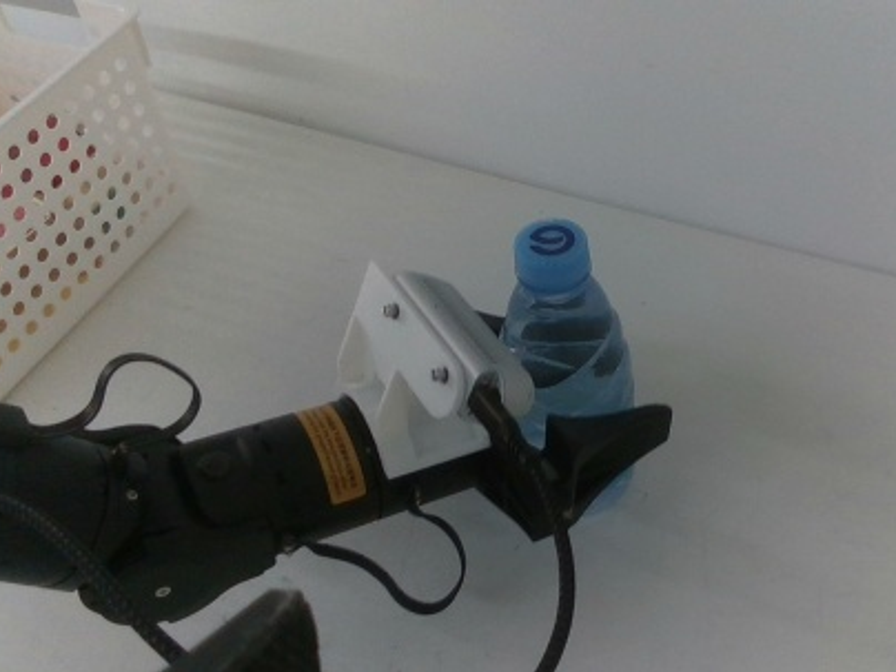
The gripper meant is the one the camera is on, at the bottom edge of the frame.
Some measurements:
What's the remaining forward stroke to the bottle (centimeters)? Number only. 31.0
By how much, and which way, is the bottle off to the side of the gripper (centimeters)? 0.8 left
